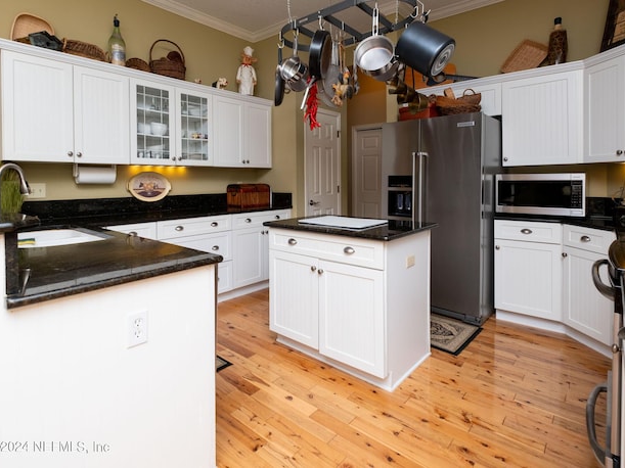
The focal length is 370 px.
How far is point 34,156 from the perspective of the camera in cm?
275

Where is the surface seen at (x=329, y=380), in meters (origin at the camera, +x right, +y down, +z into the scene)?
(0.11, 0.90, 2.30)

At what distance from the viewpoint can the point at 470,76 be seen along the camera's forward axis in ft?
12.5

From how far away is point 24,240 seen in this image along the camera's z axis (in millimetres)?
2146

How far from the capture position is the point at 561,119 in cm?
293

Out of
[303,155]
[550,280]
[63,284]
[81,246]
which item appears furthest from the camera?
[303,155]

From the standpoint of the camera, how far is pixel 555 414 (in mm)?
1910

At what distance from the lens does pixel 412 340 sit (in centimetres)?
238

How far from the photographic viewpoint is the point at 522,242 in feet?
9.93

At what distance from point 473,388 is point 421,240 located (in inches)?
36.2

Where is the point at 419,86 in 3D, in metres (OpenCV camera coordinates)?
(1.12, -1.54, 3.89)

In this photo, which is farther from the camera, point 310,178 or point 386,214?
point 310,178

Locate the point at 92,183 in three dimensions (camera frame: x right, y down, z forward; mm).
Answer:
(-1940, -447, 3330)

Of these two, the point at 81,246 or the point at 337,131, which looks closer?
the point at 81,246

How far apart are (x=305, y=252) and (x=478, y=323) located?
1.69 meters

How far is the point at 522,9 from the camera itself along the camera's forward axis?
11.4ft

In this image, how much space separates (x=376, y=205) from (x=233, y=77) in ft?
9.07

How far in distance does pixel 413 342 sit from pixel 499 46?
3060 mm

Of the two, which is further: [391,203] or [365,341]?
[391,203]

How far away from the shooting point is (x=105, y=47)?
11.2ft

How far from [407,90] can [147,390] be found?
8.02 feet

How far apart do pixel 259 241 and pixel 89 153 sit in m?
1.79

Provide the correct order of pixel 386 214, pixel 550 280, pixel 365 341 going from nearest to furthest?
pixel 365 341 < pixel 550 280 < pixel 386 214
